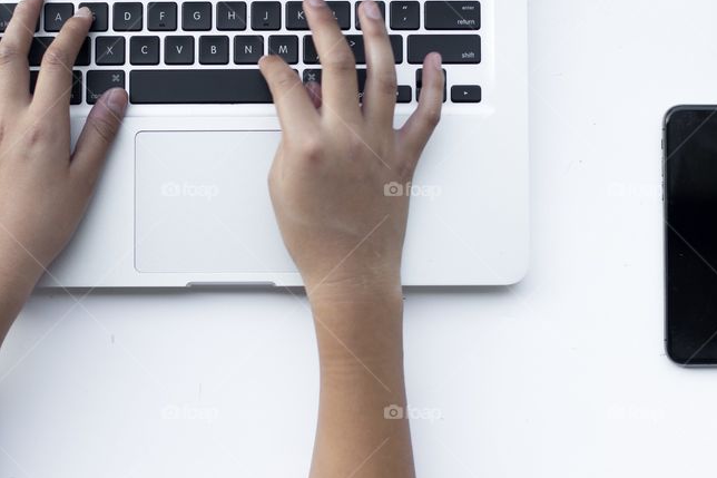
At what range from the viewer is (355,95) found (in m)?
0.57

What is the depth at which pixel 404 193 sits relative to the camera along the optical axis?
23.0 inches

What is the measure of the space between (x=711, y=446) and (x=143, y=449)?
0.44 metres

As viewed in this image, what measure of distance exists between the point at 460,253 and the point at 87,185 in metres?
0.28

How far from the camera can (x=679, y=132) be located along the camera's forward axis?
1.99 ft

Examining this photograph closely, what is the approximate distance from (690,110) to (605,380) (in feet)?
0.72

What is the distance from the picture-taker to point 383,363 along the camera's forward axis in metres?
0.58

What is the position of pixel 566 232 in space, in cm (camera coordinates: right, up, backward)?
(16, 1, -62)

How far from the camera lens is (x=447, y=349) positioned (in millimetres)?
617

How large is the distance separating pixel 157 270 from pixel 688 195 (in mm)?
406

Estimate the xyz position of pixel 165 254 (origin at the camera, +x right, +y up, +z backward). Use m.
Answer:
(-0.14, -0.01, -0.60)

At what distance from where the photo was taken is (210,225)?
1.95 feet

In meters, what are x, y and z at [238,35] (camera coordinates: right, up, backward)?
(-0.09, 0.15, -0.58)

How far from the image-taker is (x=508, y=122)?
580mm

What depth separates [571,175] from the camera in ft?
2.04

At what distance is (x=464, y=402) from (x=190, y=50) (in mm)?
334

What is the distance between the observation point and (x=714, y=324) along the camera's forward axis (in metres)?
0.60

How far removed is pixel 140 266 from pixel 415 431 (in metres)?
0.24
